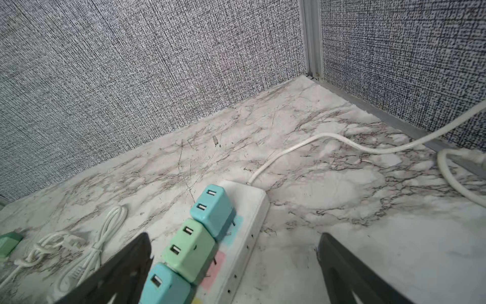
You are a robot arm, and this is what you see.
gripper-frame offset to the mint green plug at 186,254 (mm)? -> left 47 mm / down 62 mm / forward 34 mm
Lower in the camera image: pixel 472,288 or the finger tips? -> pixel 472,288
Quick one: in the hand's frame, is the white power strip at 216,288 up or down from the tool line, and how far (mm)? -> down 101 mm
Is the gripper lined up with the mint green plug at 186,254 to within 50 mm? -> no
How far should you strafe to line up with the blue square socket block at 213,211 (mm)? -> left 26 mm
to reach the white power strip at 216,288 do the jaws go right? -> no
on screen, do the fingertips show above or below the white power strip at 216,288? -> above
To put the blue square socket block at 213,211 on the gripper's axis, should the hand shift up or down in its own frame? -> down
